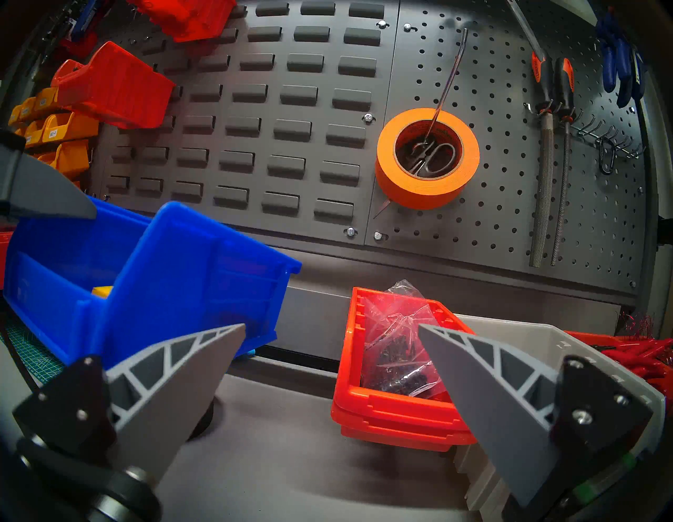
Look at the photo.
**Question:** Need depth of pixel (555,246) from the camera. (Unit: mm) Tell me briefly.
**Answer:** About 295 mm from the camera.

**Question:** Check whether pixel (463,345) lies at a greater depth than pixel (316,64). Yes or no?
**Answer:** No.

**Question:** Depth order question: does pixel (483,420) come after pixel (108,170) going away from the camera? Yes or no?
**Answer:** No.

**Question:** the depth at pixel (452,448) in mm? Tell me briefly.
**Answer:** About 274 mm from the camera.

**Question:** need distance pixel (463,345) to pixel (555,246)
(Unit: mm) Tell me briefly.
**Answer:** About 331 mm.

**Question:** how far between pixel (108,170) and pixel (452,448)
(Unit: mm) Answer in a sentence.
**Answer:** It's about 659 mm.

